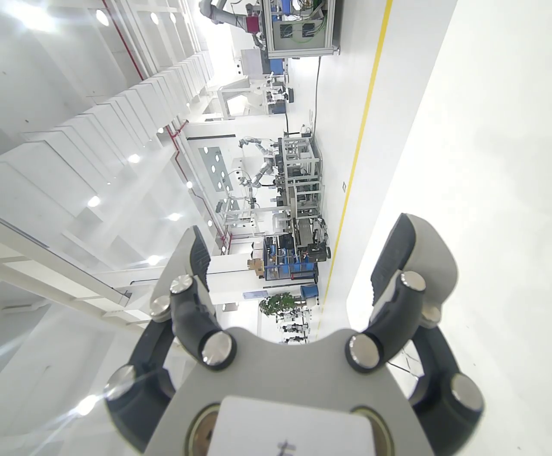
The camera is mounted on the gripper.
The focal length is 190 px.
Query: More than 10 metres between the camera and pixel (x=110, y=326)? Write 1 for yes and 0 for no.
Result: 0
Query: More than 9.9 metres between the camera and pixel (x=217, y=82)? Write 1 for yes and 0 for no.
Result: 0
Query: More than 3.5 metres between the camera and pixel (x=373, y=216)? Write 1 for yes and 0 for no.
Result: 0
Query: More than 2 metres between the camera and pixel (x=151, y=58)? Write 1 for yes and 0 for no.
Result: 1
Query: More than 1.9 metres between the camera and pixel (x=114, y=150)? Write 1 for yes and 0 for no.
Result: 1
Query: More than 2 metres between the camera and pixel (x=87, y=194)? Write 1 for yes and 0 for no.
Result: 1
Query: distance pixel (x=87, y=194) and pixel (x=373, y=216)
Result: Pixel (x=87, y=194) and pixel (x=373, y=216) are 3.98 metres apart.
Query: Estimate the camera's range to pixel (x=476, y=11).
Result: The range from the camera to pixel (x=476, y=11) is 0.21 metres.
